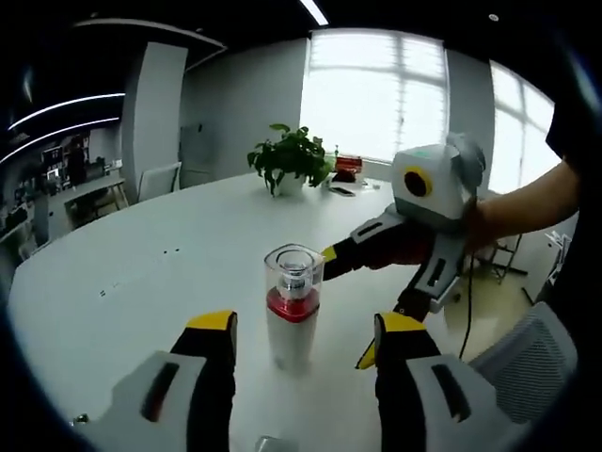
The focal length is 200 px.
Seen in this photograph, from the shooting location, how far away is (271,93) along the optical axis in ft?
7.291

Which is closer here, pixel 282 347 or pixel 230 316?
pixel 230 316

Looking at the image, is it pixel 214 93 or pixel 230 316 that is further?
pixel 214 93

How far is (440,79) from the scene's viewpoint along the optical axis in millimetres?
1433

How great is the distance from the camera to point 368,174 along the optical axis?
2.178 meters

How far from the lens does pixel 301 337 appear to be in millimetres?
161

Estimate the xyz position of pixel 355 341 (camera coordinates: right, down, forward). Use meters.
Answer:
(0.072, 0.170, 0.250)

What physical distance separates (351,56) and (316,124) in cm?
105.0

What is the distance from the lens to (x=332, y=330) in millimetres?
268

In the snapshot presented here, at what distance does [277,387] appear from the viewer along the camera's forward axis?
0.176 meters

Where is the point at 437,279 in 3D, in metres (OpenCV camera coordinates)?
(0.100, 0.041, 0.122)

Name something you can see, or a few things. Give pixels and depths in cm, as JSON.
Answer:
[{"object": "skincare bottle", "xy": [291, 311], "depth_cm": 14.6}, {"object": "potted plant", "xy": [293, 155], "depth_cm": 80.5}, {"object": "white table", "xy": [141, 272], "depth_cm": 31.5}]

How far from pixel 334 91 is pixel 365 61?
0.589 meters

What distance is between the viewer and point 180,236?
0.482m

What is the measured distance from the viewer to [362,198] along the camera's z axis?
1.012 m

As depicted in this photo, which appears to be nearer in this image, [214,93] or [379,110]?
[379,110]

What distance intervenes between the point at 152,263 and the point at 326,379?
1.391ft

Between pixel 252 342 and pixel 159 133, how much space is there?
286.5cm
